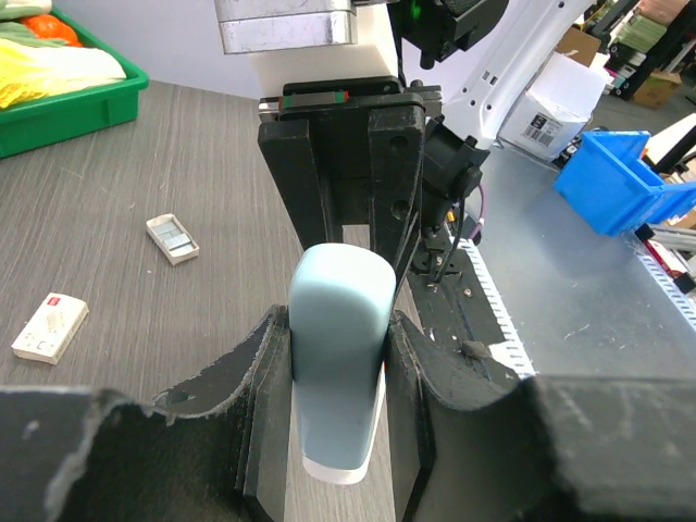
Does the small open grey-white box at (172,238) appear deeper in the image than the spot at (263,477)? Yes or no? yes
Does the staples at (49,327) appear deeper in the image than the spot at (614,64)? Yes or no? no
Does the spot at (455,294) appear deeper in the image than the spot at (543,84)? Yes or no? no
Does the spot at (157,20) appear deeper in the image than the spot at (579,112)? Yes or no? no
